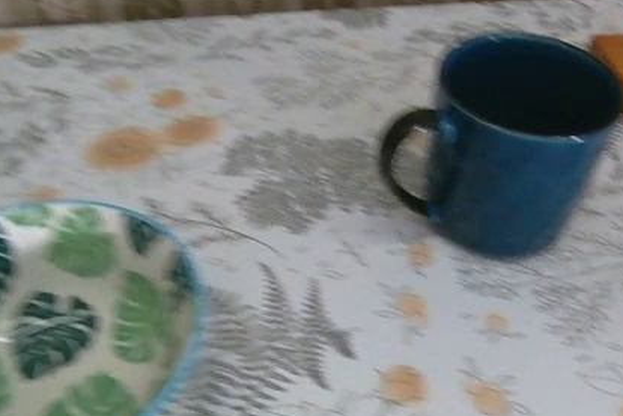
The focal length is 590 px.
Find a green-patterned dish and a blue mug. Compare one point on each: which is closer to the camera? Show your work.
Green-patterned dish: at (53, 318), depth: about 25.2 cm
Blue mug: at (527, 104), depth: about 31.6 cm
Comparison: 25.2 < 31.6
Closer: green-patterned dish
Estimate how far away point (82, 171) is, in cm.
33.5
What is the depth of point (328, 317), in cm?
28.0
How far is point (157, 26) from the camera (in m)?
0.448
